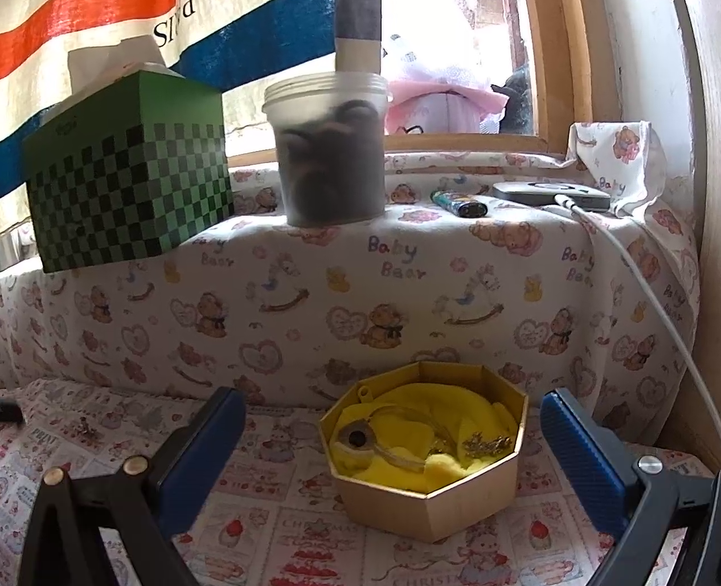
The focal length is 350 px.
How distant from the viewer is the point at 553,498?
159 millimetres

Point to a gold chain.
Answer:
(484, 447)

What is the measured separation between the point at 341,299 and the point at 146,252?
0.145 meters

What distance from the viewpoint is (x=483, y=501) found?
141 mm

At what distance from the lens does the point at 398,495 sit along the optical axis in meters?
0.137

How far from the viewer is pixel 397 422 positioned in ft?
0.706

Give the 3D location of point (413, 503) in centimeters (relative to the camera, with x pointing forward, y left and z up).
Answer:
(13.4, -2.2, -9.3)

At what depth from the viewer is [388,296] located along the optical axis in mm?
225

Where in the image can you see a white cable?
[628, 257]

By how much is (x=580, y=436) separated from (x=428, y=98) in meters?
0.381

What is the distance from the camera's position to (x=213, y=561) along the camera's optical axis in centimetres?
13.6

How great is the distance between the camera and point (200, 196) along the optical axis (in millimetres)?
262

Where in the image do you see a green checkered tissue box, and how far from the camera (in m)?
(129,184), 0.192 m

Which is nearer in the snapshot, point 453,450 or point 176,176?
point 453,450

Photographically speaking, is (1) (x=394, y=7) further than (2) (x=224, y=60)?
Yes

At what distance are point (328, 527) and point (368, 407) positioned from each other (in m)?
0.084

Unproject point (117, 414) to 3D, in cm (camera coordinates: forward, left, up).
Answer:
(25.5, 23.2, -11.2)

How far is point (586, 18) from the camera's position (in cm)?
21.8

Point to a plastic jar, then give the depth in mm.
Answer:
[328,150], 216 mm

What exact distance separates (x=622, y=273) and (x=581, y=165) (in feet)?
0.468

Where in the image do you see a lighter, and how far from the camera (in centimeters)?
(461, 202), 22.4 centimeters
